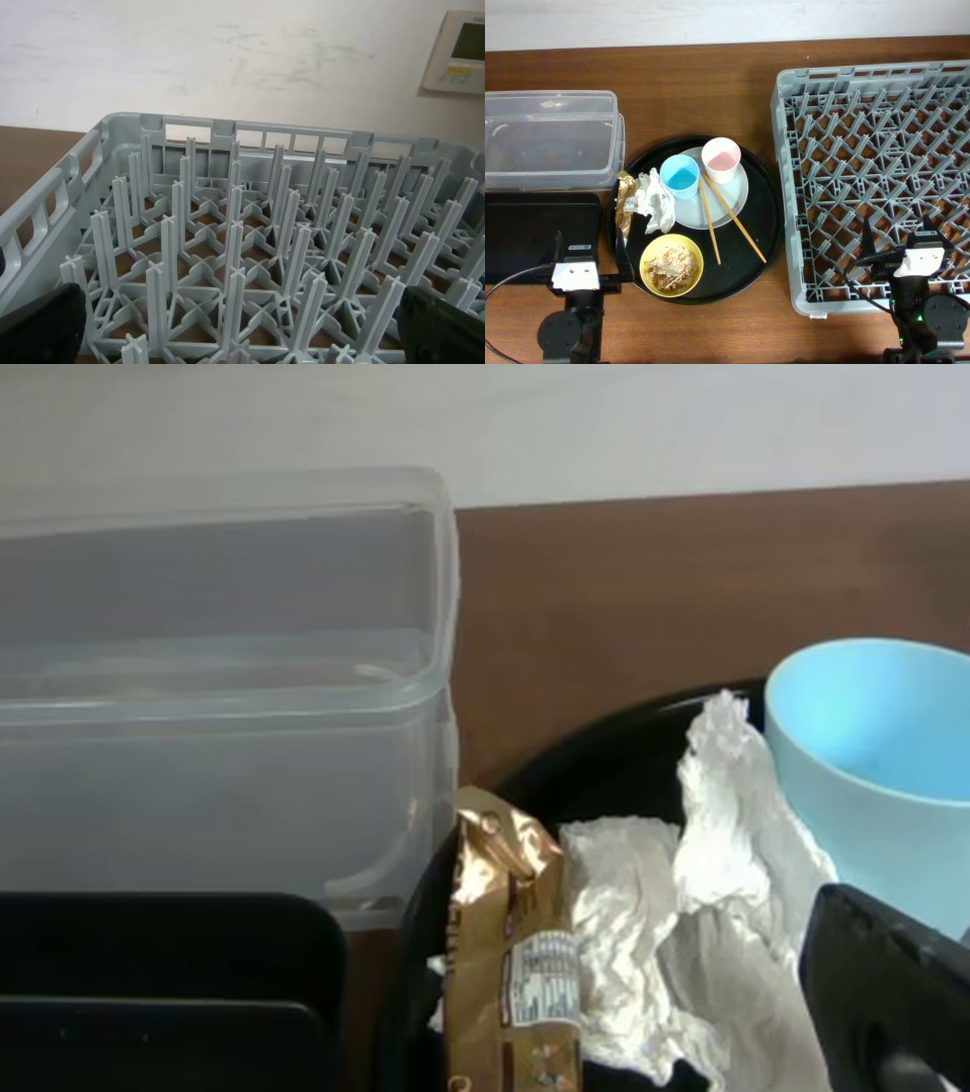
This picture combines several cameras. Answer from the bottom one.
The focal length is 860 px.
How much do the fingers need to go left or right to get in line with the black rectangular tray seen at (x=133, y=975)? 85 mm to the left
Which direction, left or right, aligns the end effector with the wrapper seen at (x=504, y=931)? right
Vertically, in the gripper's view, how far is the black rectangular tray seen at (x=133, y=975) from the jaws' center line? 152 mm down
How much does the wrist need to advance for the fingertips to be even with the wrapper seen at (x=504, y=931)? 131 mm
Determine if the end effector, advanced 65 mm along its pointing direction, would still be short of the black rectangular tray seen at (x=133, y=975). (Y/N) Y
